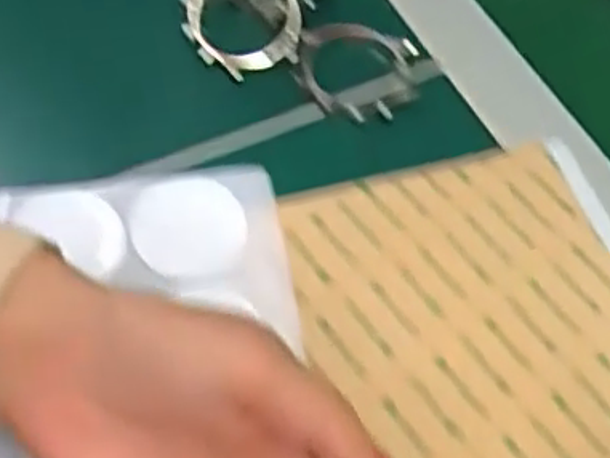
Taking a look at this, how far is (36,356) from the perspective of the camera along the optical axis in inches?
10.45

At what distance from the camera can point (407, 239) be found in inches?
14.54

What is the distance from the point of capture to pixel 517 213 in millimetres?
381

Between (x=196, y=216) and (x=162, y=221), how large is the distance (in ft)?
0.043

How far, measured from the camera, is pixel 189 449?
0.265 m

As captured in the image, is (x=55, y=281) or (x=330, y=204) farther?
(x=330, y=204)

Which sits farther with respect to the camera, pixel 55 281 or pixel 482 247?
pixel 482 247

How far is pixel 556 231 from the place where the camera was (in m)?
0.378

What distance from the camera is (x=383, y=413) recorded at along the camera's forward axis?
12.99 inches

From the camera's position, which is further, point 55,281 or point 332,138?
point 332,138

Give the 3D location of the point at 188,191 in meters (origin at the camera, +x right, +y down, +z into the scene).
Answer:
(-0.047, -0.015, 0.361)

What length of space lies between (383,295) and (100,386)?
0.416ft

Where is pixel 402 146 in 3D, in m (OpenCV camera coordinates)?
(0.042, -0.036, 0.391)

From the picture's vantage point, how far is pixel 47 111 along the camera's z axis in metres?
0.634

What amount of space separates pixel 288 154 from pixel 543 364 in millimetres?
129

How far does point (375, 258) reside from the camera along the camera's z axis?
362mm

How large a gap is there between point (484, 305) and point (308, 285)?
68 millimetres

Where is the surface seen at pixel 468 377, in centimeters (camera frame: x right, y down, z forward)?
(5.9, 5.3, 34.2)

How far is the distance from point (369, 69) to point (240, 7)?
0.065 metres

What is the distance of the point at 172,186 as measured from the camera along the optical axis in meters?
0.363

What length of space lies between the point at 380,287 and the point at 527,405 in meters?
0.066
